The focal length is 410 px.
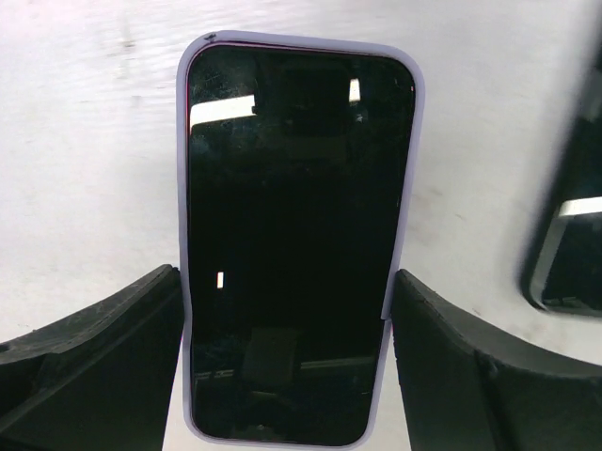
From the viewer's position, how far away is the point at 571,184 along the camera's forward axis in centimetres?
17.1

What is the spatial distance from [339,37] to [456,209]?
0.301 ft

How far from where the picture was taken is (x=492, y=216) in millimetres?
189

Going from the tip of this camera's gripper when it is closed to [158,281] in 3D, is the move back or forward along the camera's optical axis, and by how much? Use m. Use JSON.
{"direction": "back", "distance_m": 0.026}

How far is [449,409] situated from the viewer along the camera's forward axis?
0.08 meters

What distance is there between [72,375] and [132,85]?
0.438 feet

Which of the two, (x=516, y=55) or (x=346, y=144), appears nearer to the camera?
(x=346, y=144)

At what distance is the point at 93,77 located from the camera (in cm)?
17.1

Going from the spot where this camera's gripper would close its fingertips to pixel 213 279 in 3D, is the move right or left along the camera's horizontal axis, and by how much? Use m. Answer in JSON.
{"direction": "left", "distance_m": 0.024}

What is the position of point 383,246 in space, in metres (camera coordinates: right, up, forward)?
(0.027, -0.007, 0.133)

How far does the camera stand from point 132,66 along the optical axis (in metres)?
0.17

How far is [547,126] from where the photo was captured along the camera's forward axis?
175mm

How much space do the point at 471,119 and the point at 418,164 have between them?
29 millimetres

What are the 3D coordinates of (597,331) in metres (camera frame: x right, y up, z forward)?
(0.154, -0.055, 0.209)

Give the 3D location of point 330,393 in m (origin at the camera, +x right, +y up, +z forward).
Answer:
(0.011, -0.062, 0.149)

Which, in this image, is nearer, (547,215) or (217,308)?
(217,308)

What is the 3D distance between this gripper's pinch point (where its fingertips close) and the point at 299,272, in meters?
0.02

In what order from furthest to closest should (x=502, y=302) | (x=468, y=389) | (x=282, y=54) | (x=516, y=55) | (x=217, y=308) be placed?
(x=502, y=302), (x=516, y=55), (x=217, y=308), (x=282, y=54), (x=468, y=389)

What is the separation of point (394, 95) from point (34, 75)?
15.1 centimetres

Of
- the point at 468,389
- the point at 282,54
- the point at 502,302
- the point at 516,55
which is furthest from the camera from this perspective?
the point at 502,302

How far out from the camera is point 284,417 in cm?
15.2

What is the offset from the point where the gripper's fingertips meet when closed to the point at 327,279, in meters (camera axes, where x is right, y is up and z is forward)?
(0.014, 0.001, -0.014)

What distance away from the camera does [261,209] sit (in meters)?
0.13

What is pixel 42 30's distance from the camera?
0.17 meters

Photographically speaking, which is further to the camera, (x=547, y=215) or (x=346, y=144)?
(x=547, y=215)

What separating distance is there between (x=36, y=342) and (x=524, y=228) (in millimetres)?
194

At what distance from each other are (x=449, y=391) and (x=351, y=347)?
0.201 ft
